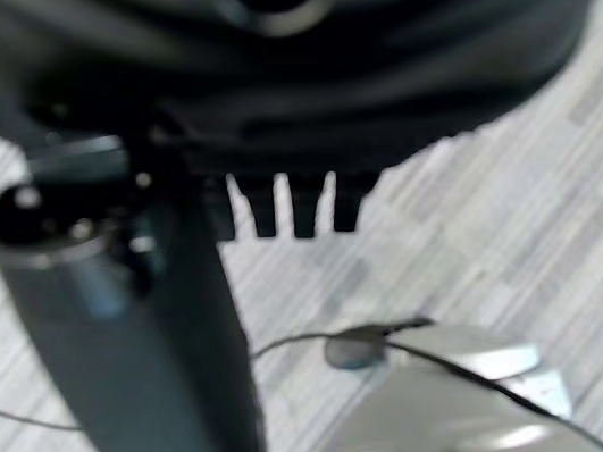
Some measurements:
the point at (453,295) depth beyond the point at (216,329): 53.7 cm.
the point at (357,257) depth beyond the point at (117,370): 55.7 cm.
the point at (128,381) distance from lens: 6.9 cm.
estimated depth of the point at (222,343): 7.9 cm.
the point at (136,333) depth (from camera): 6.5 cm.
